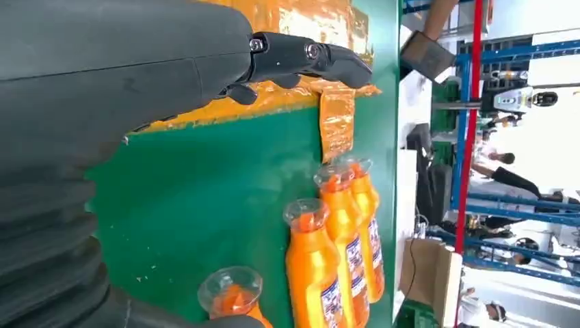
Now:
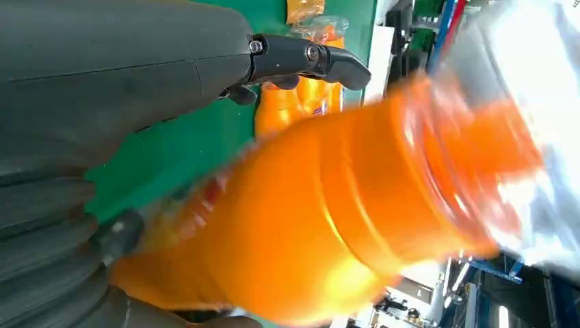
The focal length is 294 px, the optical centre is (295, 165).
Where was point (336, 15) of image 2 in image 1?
[364, 147]
